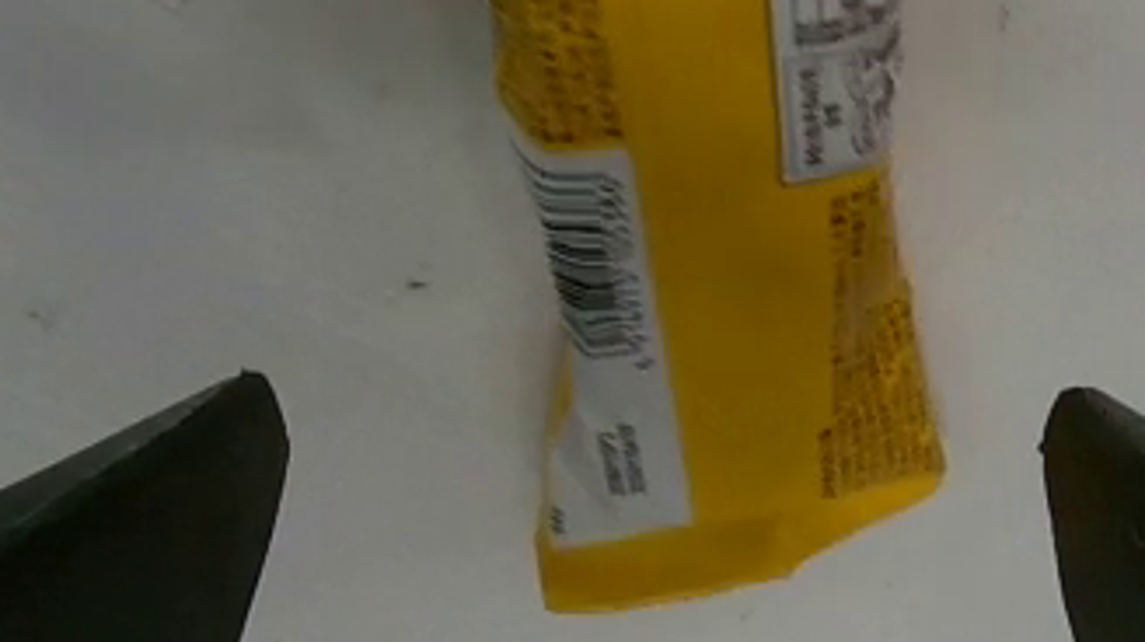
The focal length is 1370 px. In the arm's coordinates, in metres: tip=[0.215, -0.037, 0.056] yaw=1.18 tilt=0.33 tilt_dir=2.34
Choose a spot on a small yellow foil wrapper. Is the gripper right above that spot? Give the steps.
Small yellow foil wrapper: at (678, 151)
Where the gripper would land: (643, 309)
Error right in the image ≈ 0.004 m
Error up in the image ≈ 0.023 m
Image right, in the arm's axes = (cos(yaw), sin(yaw)) = (cos(1.18), sin(1.18)) = (0.381, 0.925)
Image up, in the arm's axes = (-sin(yaw), cos(yaw)) = (-0.925, 0.381)
Move = error right * image right + error up * image up = 0.004 * (0.381, 0.925) + 0.023 * (-0.925, 0.381) = (-0.020, 0.012) m
Goal = tip + move = (0.215, -0.037) + (-0.020, 0.012) = (0.195, -0.025) m
Length of the move = sqrt((-0.020)^2 + 0.012^2) = 0.023 m
Lined up (within 0.02 m)? 0.023 >= 0.02, so no
